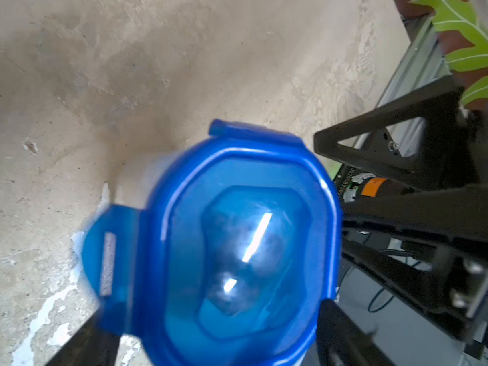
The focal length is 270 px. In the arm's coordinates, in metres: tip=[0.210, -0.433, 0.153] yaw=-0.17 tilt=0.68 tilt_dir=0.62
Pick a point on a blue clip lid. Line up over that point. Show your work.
Blue clip lid: pixel (237, 258)
Where the gripper would land: (219, 315)
Offset right in the picture ≈ 0.003 m
Offset up in the picture ≈ 0.021 m
Picture right, in the arm's axes = (cos(yaw), sin(yaw)) = (cos(-0.17), sin(-0.17)) = (0.986, -0.169)
Picture up, in the arm's axes = (-sin(yaw), cos(yaw)) = (0.169, 0.986)
Move = offset right × picture right + offset up × picture up = 0.003 × (0.986, -0.169) + 0.021 × (0.169, 0.986) = (0.007, 0.020) m
New position = tip + move = (0.210, -0.433) + (0.007, 0.020) = (0.217, -0.413) m
Distance to move = √(0.007² + 0.020²) = 0.021 m
Lined up before moving (within 0.02 m)? 0.021 ≥ 0.02, so no
